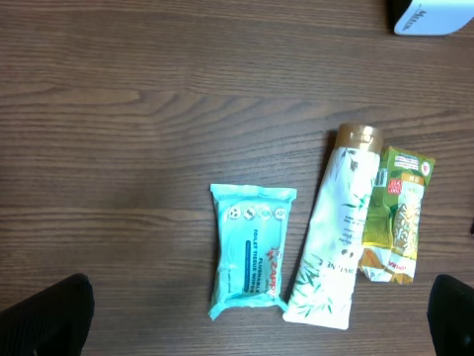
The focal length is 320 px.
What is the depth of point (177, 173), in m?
0.334
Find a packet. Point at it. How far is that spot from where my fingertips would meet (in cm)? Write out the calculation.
Where the fingertips would meet: pixel (252, 292), depth ≈ 9.5 cm
Packet: pixel (252, 208), depth ≈ 31.8 cm
Ahead = object depth − fingertip depth = 31.8 − 9.5 = 22.3 cm
Right of the fingertips ≈ -0.3 cm
Down from the fingertips ≈ -0.5 cm
Total distance = √(ahead² + right² + down²) = √(22.3² + (-0.3)² + (-0.5)²) = 22.3 cm
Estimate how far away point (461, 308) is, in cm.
7.9
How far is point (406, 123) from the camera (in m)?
0.377
